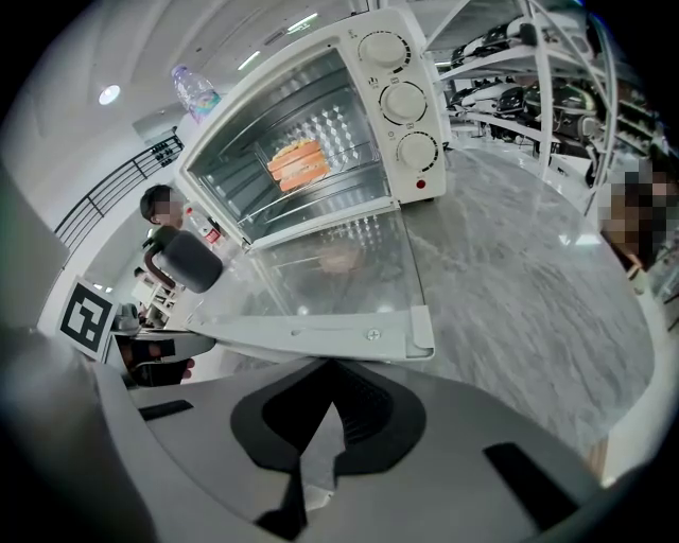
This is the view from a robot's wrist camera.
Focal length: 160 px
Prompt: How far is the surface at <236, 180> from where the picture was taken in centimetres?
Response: 30.7 cm

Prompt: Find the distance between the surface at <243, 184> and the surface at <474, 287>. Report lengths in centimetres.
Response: 47.4 cm

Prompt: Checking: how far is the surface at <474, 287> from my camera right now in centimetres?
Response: 12.4 cm

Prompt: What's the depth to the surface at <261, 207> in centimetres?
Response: 37.8 cm

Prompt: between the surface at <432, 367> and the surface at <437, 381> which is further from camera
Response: the surface at <432, 367>

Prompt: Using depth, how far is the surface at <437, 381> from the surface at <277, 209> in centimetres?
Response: 48.5 cm

